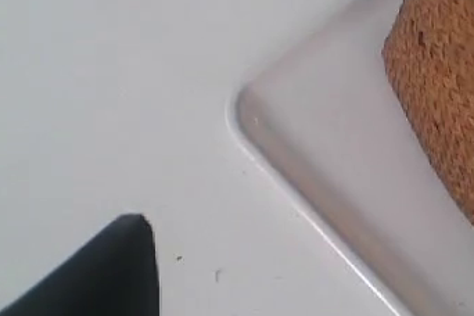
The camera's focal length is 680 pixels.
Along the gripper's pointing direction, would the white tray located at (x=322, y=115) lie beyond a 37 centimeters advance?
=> No.
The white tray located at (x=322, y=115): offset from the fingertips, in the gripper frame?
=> Right by 0.5 centimeters, then down by 8.5 centimeters, then forward by 26.2 centimeters.
